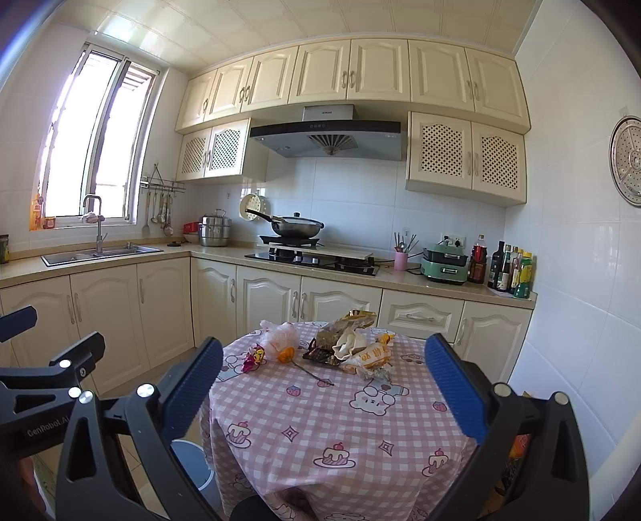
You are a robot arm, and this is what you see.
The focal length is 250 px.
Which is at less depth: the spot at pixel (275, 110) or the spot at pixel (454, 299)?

The spot at pixel (454, 299)

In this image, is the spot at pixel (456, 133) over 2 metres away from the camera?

No

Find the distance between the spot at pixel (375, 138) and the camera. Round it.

1.19 metres

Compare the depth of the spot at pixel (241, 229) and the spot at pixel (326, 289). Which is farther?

The spot at pixel (241, 229)

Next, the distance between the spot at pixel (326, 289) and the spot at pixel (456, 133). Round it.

1.17 metres

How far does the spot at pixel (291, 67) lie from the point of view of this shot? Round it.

1.23 metres

